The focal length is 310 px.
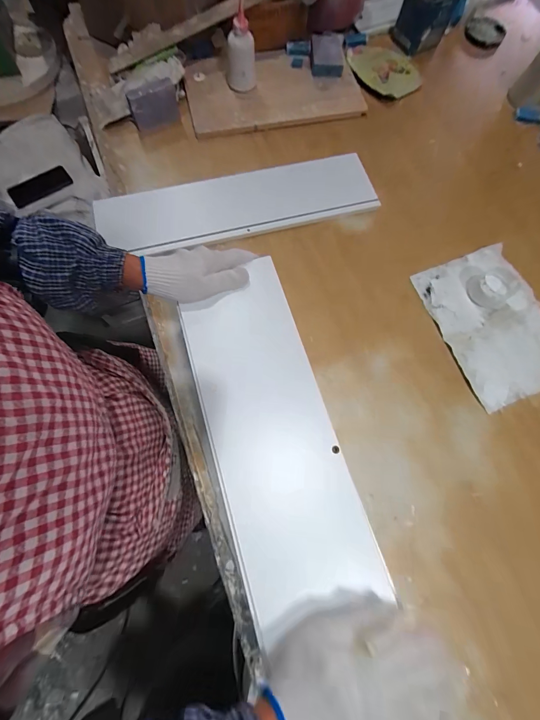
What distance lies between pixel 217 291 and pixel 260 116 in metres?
0.507

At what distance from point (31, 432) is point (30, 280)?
0.730 ft

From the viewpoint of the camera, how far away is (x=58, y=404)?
0.687 feet

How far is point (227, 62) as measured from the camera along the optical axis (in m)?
0.662

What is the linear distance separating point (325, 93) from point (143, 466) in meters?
0.853

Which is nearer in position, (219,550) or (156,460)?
(156,460)

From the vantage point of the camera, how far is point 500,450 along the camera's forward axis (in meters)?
0.516

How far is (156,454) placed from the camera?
0.408 m

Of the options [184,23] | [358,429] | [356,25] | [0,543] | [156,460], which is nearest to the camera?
[0,543]

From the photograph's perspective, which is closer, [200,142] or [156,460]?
[156,460]

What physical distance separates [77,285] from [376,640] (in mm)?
473

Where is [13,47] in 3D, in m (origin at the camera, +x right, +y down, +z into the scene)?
(-0.896, -1.093, 0.949)

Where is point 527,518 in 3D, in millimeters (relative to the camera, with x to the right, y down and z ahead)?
(389, 235, 498)

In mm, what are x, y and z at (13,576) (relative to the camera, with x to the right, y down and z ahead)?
(-133, 110, 166)

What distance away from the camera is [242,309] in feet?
1.378

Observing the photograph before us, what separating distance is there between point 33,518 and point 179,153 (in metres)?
0.765

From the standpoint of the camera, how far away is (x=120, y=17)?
0.582 meters

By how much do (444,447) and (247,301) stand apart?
389 millimetres

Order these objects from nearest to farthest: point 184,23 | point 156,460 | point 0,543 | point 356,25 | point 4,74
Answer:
point 0,543, point 156,460, point 184,23, point 356,25, point 4,74

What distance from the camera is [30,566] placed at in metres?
0.173

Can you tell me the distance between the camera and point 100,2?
58.9cm

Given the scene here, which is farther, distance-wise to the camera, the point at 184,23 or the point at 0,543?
the point at 184,23

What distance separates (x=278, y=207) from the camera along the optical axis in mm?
572
